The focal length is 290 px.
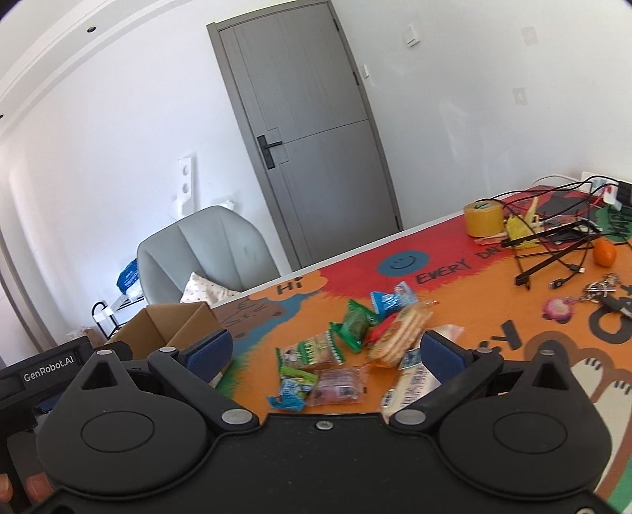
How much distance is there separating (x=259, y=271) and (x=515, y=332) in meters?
0.853

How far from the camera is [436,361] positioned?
10.6 centimetres

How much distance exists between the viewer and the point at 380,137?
6.042ft

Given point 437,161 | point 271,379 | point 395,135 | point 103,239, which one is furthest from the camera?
point 103,239

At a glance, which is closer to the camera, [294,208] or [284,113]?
[284,113]

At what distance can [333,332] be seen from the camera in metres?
0.388

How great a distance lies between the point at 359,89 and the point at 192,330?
6.253 feet

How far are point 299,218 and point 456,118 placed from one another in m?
1.233

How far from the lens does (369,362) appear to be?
11.68 inches

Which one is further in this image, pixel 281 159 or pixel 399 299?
pixel 281 159

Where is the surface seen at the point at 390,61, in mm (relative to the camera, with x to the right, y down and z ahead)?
(335, -1014, 1225)

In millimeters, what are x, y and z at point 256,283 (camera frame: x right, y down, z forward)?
(-238, 77, 1013)

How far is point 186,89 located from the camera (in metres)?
1.530

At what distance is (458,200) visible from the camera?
47.90 inches

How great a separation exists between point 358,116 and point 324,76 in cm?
35.7

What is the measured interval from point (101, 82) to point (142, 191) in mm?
941

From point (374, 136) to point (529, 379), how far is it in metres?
2.017

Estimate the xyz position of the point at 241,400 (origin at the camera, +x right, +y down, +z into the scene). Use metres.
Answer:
(-0.099, 0.166, 0.316)

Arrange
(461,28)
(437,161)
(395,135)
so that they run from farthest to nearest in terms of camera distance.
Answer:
1. (395,135)
2. (437,161)
3. (461,28)

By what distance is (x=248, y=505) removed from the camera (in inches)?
1.31

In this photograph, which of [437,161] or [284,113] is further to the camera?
[284,113]

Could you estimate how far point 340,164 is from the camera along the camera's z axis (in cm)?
188.8

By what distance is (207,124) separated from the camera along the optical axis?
164.3 cm
